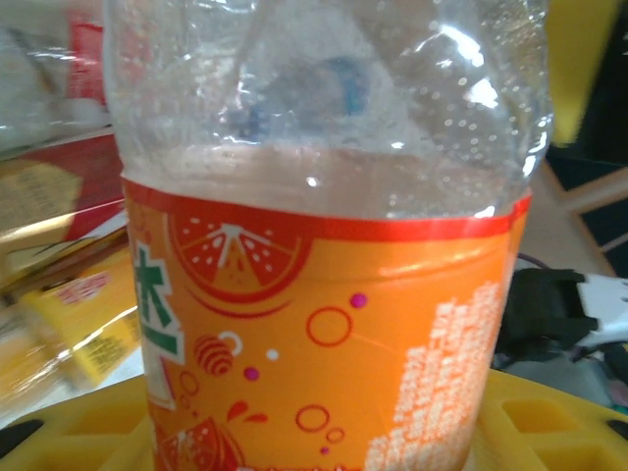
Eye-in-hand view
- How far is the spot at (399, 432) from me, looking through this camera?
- 2.0 in
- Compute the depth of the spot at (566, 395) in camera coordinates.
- 2.8 in
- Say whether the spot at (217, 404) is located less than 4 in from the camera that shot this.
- Yep
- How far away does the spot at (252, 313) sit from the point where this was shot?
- 1.9 in
